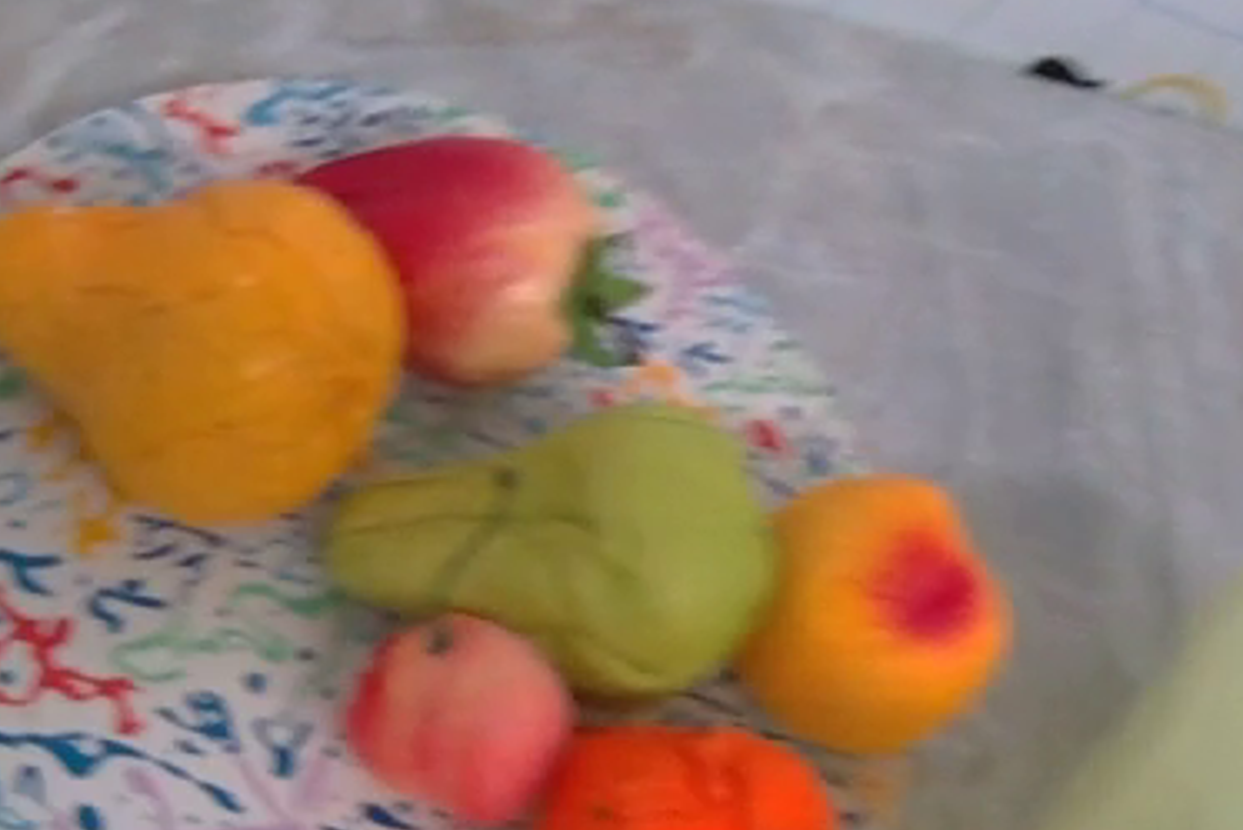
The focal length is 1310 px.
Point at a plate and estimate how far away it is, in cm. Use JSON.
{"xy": [4, 641], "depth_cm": 24.4}
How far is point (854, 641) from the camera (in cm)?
28.5
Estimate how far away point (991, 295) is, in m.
0.470
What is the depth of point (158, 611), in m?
0.262
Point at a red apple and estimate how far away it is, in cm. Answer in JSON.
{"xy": [484, 258], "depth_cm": 28.6}
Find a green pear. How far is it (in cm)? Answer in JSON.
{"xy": [568, 548], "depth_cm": 25.9}
